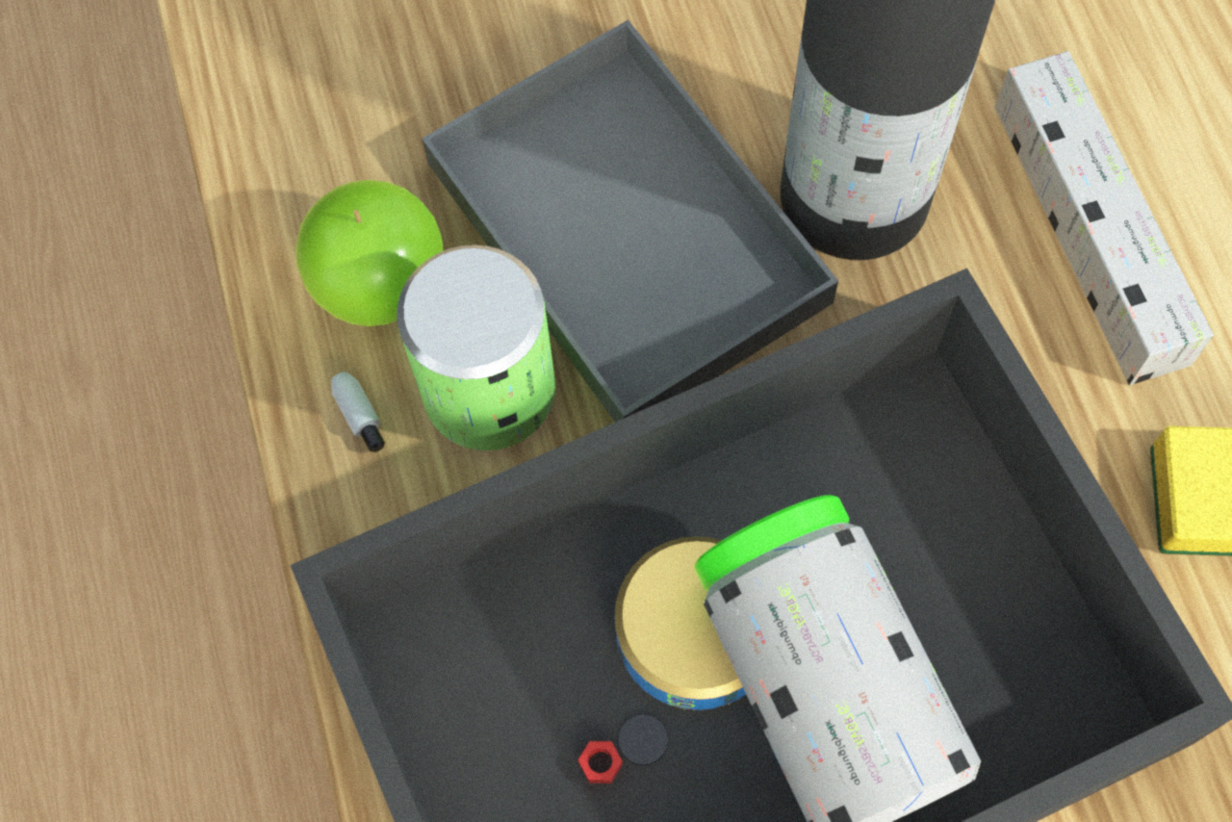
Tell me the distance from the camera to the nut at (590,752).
Around 33.6 in.
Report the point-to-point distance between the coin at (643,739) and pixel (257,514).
Around 33.4 in.
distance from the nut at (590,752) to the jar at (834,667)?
Around 6.1 in.
